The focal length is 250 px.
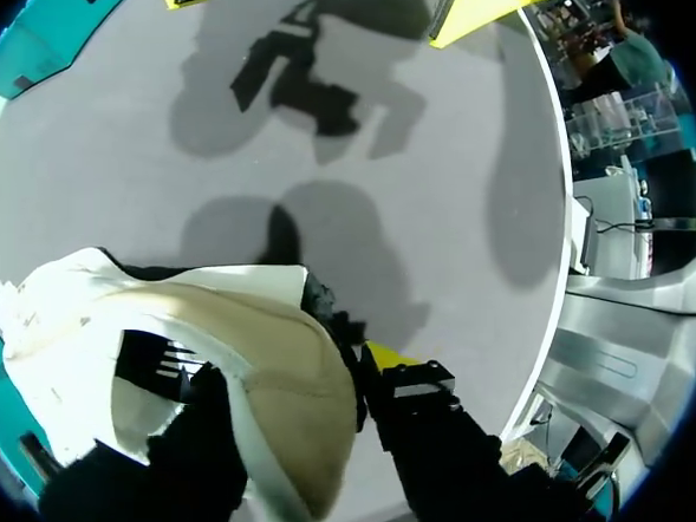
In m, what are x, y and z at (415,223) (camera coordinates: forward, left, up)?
(0.162, -0.045, 0.025)

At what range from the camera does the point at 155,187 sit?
0.401 ft

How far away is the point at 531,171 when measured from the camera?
188 mm

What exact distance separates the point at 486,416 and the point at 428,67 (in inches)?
13.45

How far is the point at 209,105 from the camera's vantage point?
0.125 m

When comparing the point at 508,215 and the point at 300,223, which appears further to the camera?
the point at 508,215

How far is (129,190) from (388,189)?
179mm

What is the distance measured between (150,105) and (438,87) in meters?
0.228

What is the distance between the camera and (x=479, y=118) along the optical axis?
0.558 feet

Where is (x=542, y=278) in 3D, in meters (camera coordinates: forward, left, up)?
(0.201, -0.202, -0.019)

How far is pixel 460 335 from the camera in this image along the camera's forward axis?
17.8cm

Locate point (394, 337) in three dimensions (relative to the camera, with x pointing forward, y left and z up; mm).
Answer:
(165, -32, -52)

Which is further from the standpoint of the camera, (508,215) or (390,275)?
(508,215)

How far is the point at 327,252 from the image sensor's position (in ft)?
0.494

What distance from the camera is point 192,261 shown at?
0.132 metres

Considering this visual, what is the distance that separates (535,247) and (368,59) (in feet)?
0.735

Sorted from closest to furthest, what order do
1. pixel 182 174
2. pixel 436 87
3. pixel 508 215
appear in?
pixel 182 174
pixel 436 87
pixel 508 215

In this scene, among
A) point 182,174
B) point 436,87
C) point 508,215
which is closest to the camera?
point 182,174

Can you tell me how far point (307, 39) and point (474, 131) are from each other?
154mm

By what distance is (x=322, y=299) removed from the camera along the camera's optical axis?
146mm

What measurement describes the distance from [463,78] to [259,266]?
0.764ft

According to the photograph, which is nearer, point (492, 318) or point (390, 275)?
point (390, 275)

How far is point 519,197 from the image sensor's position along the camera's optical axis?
0.185 metres
